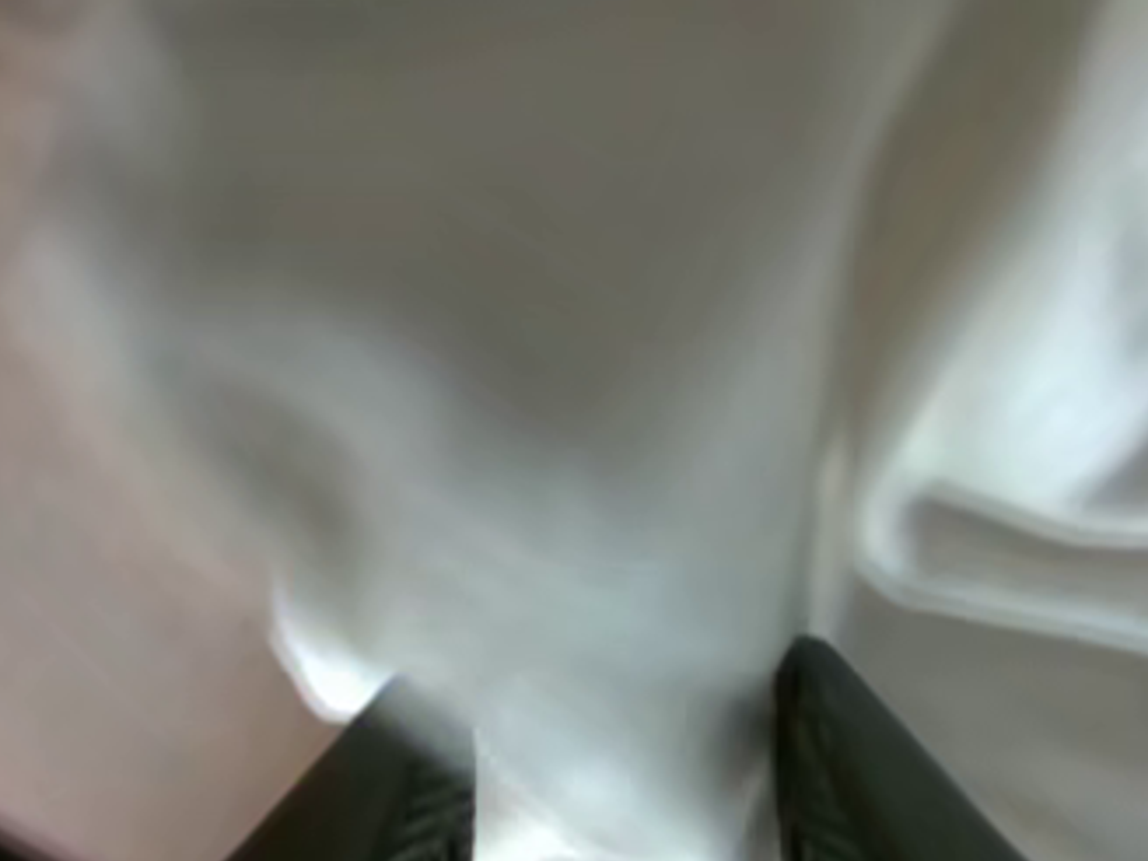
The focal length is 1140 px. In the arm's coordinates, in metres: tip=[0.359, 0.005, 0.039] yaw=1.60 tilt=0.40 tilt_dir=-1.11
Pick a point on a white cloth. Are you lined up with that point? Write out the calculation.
White cloth: at (904, 152)
Going straight down, the gripper lands at: (769, 379)
Error right in the image ~ 0.011 m
Error up in the image ~ 0.031 m
Image right, in the arm's axes = (cos(yaw), sin(yaw)) = (cos(1.60), sin(1.60)) = (-0.029, 1.000)
Image up, in the arm's axes = (-sin(yaw), cos(yaw)) = (-1.000, -0.029)
Move = error right * image right + error up * image up = 0.011 * (-0.029, 1.000) + 0.031 * (-1.000, -0.029) = (-0.031, 0.010) m
New position = tip + move = (0.359, 0.005) + (-0.031, 0.010) = (0.328, 0.015) m
Distance to move = sqrt((-0.031)**2 + 0.010**2) = 0.033 m
Lined up (within 0.02 m)? 0.033 >= 0.02, so no
